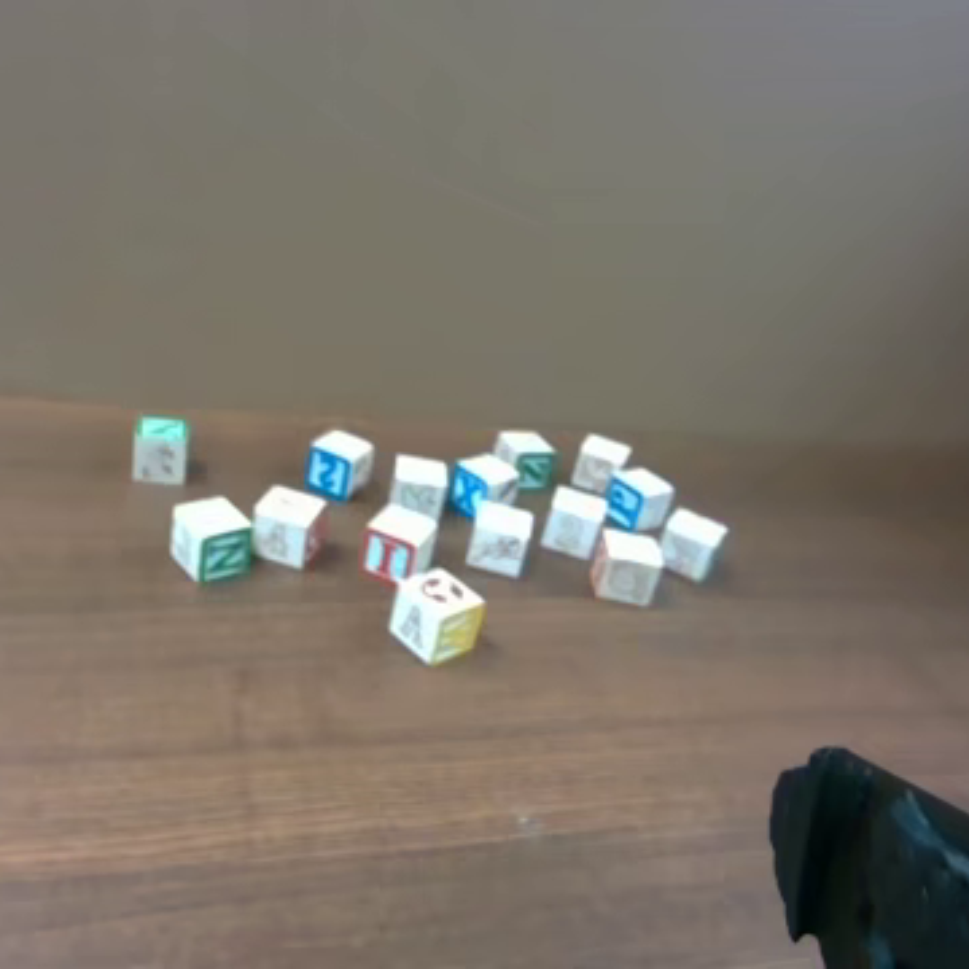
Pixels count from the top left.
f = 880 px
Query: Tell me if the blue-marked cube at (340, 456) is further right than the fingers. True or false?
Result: False.
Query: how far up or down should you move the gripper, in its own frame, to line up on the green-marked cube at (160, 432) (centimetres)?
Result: Down 12.3 centimetres.
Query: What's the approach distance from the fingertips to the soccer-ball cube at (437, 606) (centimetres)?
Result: 26.3 centimetres.
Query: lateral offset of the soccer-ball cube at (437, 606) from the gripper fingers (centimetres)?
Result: Right 2.5 centimetres.
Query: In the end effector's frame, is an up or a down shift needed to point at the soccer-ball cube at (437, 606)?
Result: Down.
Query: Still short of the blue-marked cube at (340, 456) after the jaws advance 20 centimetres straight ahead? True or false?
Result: True.
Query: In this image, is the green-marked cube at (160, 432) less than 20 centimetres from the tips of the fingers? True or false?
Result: False.
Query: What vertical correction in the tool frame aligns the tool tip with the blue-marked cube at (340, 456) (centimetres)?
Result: Down 14.3 centimetres.
